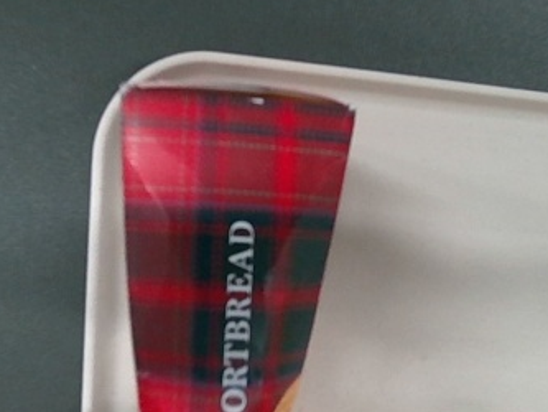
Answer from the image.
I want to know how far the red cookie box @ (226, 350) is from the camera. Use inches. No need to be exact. About 4 inches.
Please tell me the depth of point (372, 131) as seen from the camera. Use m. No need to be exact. The depth is 0.22 meters.
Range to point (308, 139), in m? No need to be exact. Estimated at 0.11 meters.
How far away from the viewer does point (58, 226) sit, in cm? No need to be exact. 20 centimeters or so.
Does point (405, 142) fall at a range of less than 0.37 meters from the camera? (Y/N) Y
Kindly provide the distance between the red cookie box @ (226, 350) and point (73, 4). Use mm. roughly 138 millimeters
